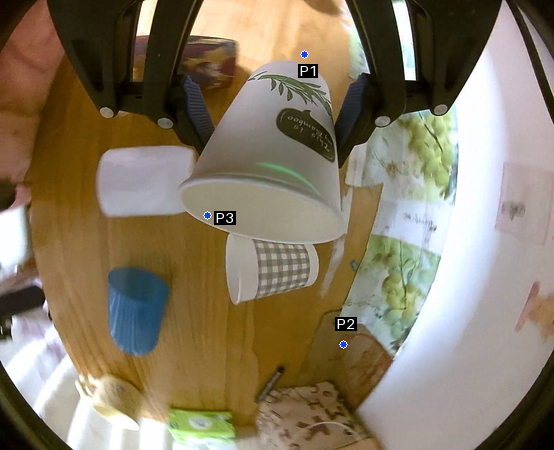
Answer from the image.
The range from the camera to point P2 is 31.4 cm.
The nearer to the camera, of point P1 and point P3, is point P3.
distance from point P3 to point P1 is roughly 25.0 cm
